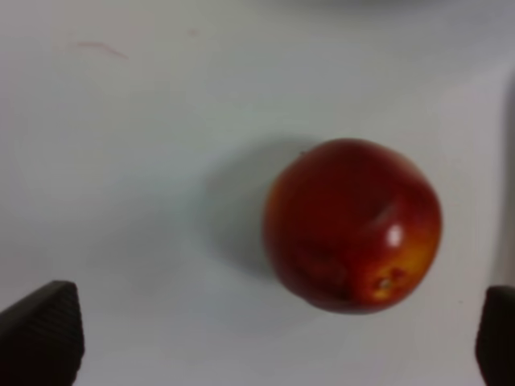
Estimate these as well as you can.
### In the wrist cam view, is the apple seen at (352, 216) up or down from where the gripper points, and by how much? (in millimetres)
Offset is 7 mm up.

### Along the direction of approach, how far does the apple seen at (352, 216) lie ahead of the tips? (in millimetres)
Roughly 42 mm ahead of the tips.

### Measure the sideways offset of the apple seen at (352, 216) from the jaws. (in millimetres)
Something like 27 mm to the right.

